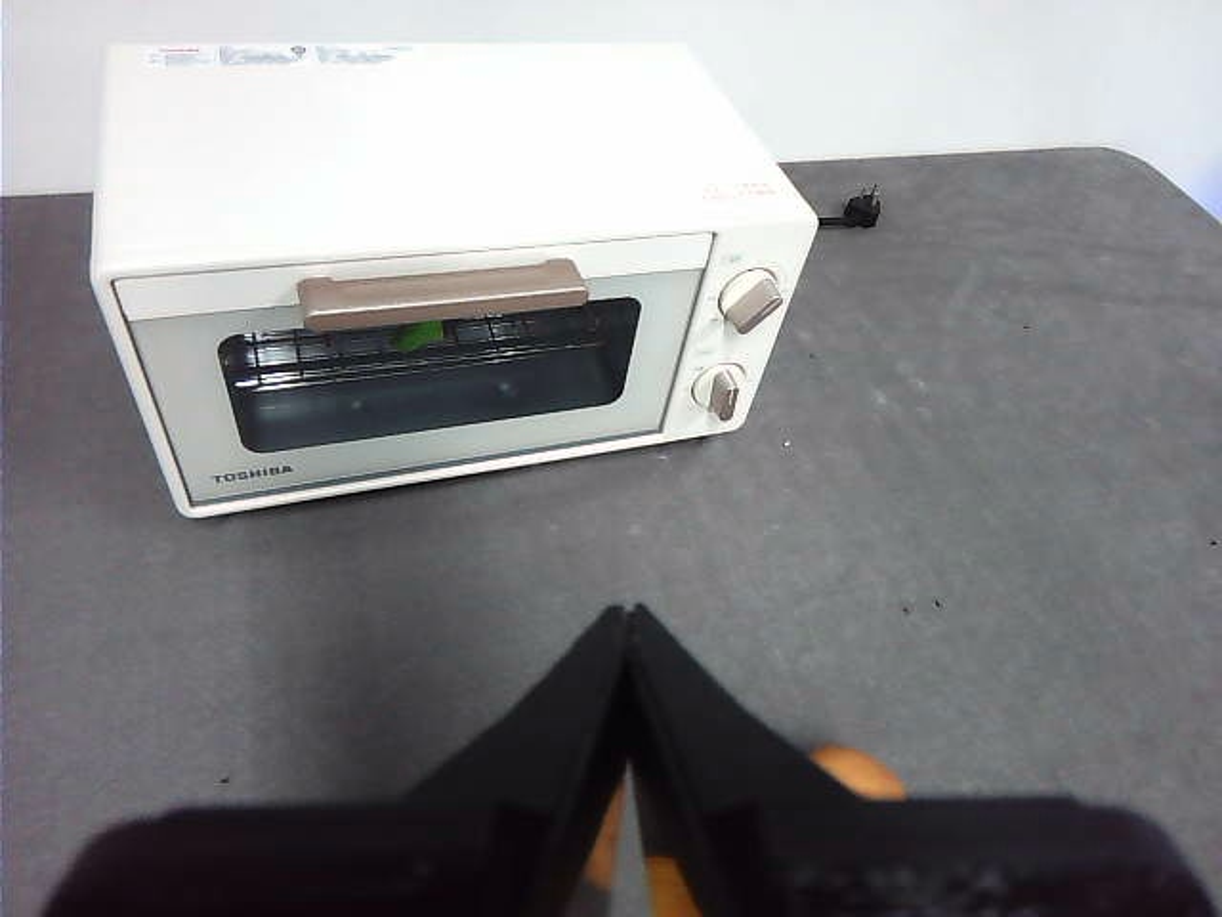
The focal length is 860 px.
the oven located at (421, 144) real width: 35.9 centimetres.
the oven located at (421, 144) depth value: 46.8 centimetres.
